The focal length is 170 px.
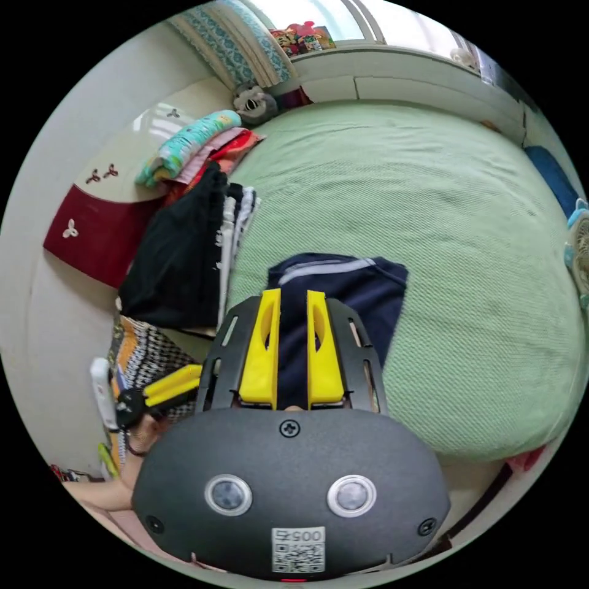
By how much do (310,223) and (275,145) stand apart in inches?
25.33

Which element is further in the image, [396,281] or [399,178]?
[399,178]

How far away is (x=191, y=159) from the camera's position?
1.801 ft

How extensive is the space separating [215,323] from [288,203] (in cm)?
36.0

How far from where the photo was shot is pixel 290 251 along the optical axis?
37.5 centimetres

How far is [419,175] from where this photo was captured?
316 millimetres

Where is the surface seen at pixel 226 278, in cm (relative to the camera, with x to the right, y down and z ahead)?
(-16.0, -4.9, 37.8)

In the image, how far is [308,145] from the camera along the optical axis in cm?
53.4

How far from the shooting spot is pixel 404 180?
0.33 meters

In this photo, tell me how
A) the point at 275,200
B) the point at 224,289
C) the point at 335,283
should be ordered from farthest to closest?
the point at 275,200 → the point at 224,289 → the point at 335,283

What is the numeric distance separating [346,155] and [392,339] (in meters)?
0.56

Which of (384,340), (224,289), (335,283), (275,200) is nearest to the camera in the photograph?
(384,340)

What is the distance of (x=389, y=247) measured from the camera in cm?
29.9

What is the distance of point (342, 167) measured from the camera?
412 mm

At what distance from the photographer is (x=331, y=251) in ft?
1.12

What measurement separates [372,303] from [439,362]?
154mm

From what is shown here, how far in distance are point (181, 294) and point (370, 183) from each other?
1.701 ft

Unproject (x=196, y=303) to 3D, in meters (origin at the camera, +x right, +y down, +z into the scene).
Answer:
(-0.209, 0.009, 0.329)

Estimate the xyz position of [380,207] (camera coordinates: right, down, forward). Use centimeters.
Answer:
(19.2, -20.9, 33.1)

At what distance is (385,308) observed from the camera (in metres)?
0.27

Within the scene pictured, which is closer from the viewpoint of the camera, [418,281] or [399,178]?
[418,281]

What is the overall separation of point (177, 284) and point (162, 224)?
8.37 inches

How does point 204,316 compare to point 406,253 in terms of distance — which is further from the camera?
point 204,316
